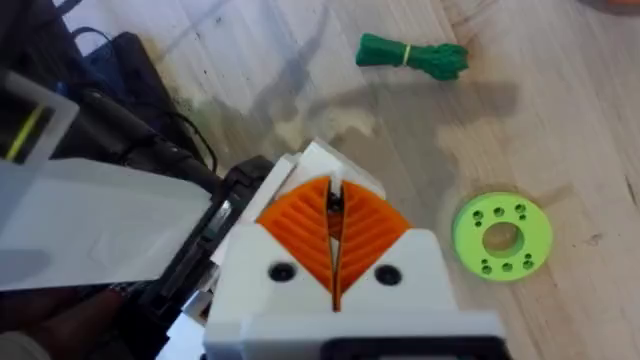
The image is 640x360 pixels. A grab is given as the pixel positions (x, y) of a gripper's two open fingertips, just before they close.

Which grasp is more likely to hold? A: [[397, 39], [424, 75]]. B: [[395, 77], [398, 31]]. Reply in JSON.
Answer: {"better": "B", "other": "too_narrow"}

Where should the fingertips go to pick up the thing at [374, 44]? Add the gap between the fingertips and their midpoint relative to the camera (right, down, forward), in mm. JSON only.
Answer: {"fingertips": [[405, 80], [416, 34]], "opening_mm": 42, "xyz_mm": [81, -109, 341]}

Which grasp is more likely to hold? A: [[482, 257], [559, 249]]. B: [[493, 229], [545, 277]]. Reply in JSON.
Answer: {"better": "B", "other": "finger_hits_object"}

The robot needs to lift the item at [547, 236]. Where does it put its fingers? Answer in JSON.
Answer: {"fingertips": [[500, 232], [548, 203]]}

